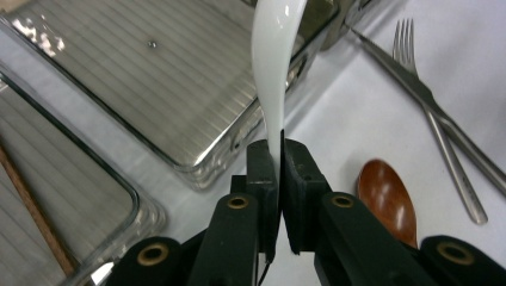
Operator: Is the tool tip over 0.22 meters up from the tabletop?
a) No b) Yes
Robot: a)
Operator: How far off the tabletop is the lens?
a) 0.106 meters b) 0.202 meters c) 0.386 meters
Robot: b)
